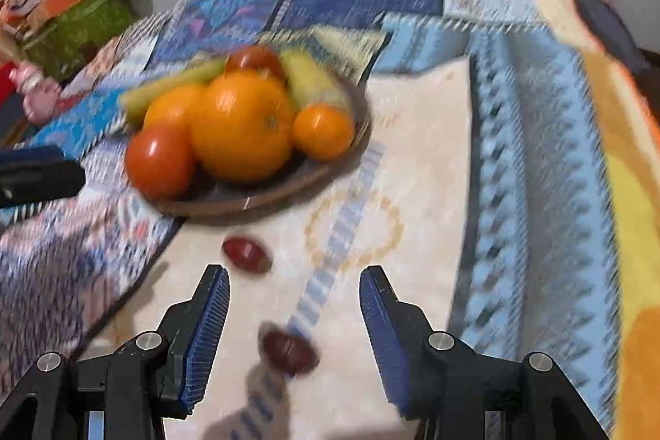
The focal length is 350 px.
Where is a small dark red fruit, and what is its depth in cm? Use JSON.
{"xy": [247, 254], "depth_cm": 17.6}
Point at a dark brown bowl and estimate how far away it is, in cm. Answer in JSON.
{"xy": [210, 198], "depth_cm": 22.2}
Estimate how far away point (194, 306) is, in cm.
9.0
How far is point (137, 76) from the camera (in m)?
0.473
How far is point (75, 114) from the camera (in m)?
0.406
